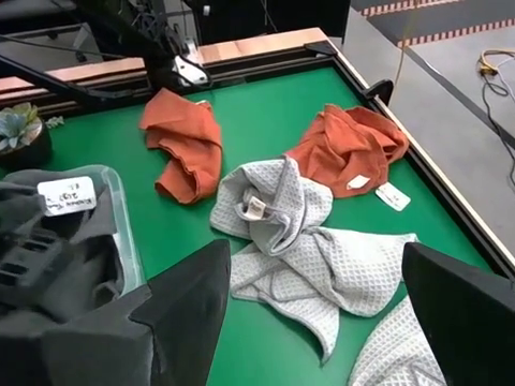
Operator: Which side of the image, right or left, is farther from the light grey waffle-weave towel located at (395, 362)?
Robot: Left
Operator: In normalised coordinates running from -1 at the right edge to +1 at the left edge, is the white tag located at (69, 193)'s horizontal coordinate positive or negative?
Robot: Positive
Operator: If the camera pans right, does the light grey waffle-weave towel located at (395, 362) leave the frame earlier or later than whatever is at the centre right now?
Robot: Later
